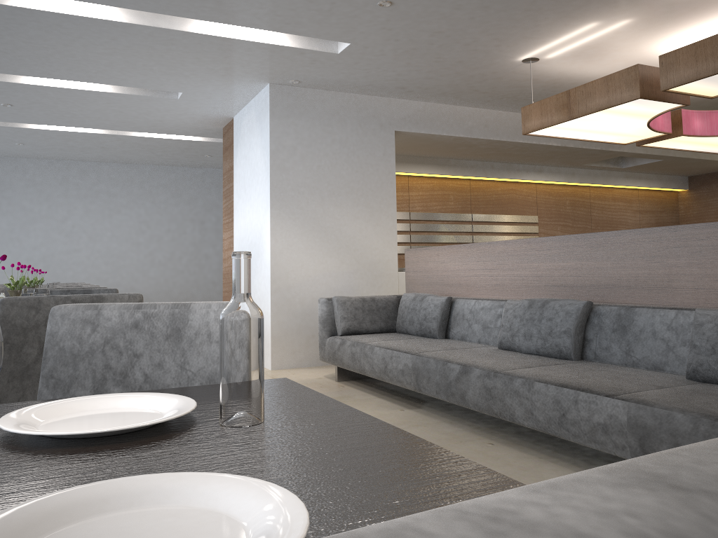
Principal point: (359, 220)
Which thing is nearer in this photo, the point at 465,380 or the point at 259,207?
the point at 465,380

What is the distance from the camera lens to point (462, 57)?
16.1 ft

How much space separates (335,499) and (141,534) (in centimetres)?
14

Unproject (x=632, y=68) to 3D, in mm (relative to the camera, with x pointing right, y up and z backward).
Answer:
(1777, 989, -4032)

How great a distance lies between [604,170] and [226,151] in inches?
204

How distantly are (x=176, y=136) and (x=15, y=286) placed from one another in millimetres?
4257

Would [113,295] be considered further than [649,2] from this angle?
No

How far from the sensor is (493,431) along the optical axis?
3116mm

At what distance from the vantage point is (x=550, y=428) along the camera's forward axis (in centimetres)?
254

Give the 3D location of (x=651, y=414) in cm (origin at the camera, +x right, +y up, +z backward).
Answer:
(100, -66, -211)

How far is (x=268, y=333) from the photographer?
5341 millimetres

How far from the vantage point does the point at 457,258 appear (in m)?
4.60

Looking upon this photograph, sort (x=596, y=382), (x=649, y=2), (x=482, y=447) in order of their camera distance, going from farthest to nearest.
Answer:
1. (x=649, y=2)
2. (x=482, y=447)
3. (x=596, y=382)

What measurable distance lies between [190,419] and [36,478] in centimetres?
22

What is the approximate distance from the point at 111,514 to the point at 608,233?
3257 millimetres

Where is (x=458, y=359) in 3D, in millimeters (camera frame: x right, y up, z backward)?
(523, -736, -3267)

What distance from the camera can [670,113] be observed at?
5073 mm

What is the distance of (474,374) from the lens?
302cm

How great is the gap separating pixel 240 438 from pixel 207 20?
154 inches

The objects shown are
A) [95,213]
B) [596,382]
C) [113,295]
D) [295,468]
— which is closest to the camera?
[295,468]

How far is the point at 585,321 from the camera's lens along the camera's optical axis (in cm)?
319

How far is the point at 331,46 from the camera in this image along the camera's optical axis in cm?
476
